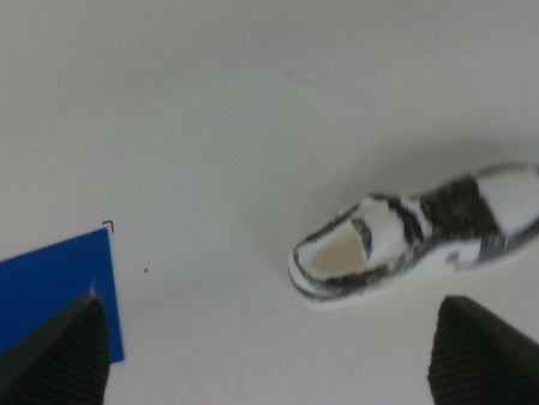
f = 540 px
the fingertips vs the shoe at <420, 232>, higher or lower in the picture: lower
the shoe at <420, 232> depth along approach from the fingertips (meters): 0.160
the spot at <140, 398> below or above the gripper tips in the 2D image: below
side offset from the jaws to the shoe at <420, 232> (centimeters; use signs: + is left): -8.8
